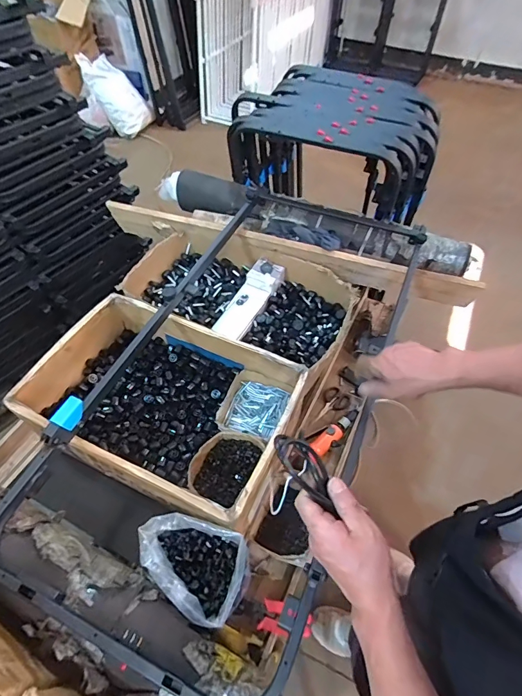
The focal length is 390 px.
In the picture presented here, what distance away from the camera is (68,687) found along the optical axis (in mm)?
527

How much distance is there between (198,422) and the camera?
0.88 m

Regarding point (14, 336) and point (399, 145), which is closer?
point (399, 145)

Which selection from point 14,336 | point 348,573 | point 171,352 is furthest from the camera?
point 14,336

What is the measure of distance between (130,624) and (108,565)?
3.74 inches

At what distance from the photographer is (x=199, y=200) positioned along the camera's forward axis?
123.5 centimetres

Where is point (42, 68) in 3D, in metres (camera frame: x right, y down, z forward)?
(-0.681, -0.871, 1.204)

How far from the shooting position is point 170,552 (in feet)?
2.12

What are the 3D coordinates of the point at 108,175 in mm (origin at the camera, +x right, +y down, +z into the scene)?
(-617, -698, 1561)

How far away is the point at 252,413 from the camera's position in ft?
2.93

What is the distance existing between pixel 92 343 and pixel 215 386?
1.032 ft

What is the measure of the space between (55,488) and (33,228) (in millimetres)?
943

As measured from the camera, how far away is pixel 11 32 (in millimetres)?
1137

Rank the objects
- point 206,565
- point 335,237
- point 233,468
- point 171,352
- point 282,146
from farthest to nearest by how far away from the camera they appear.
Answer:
point 282,146
point 335,237
point 171,352
point 233,468
point 206,565

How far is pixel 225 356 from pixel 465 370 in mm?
527

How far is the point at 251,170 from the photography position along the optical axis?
48.04 inches

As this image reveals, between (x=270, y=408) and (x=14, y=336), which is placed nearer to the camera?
(x=270, y=408)

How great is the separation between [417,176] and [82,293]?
54.35 inches

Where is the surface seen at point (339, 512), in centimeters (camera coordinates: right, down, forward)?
(9.1, 19.1, 44.8)

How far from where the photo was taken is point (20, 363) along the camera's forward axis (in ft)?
5.37

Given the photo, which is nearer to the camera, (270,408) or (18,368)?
(270,408)

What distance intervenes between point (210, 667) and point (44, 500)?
536 millimetres

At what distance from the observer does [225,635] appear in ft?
2.33
